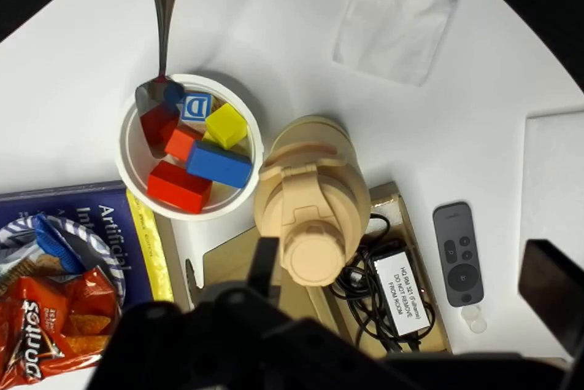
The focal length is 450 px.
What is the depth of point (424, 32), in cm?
47.2
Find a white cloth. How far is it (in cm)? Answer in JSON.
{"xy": [394, 32], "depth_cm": 47.5}
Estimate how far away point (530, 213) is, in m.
0.54
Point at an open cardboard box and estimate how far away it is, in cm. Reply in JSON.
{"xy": [408, 225], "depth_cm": 53.3}
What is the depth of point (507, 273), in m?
0.57
